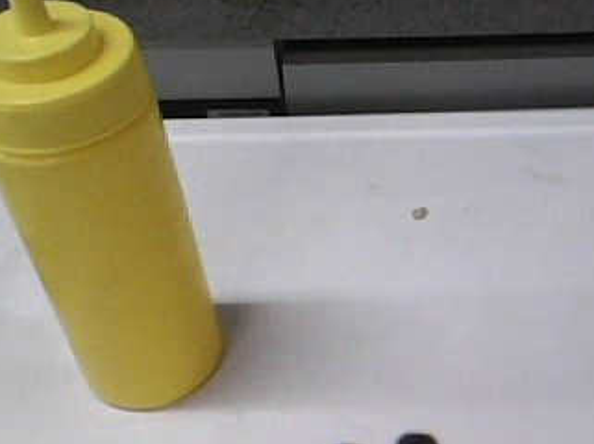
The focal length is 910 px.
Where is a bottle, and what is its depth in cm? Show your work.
Location: (54, 82)
Endpoints: (7, 204), (167, 139)
Size in the image = √((167 − 7)² + (204 − 139)²) = 173 px
Physical size ≈ 5.8 cm
Distance = focal length × physical size ÷ size in the image = 910 × 5.8 ÷ 173 = 30.5 cm
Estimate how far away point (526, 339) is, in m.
0.421
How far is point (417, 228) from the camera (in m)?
0.479
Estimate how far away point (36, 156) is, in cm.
29.7
